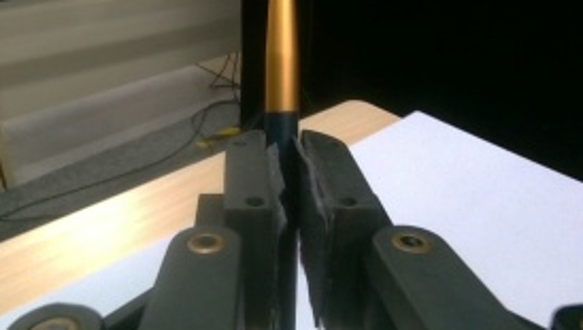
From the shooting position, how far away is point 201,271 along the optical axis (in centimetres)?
6.3

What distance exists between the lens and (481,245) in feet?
1.46

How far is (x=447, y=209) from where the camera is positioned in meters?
0.48

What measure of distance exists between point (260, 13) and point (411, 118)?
86.6 centimetres

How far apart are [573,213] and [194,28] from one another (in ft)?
4.89

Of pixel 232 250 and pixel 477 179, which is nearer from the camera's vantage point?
pixel 232 250

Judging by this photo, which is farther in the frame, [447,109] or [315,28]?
[315,28]

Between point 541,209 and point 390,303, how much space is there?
1.634ft

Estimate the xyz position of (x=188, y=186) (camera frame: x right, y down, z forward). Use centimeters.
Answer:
(-11.3, 2.3, 49.5)

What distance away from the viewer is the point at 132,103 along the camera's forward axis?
1939mm

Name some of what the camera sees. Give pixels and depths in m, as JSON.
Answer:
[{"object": "thin brush", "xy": [281, 35], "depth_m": 0.085}]

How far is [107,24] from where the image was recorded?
142.3cm

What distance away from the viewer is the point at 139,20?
151.2 cm

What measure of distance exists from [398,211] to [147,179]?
4.106 feet

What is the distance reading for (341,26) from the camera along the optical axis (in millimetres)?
1397

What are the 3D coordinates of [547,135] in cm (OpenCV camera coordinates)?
(53.9, -6.5, 104.1)

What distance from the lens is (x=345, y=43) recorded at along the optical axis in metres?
1.40

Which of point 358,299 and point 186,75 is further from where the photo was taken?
point 186,75
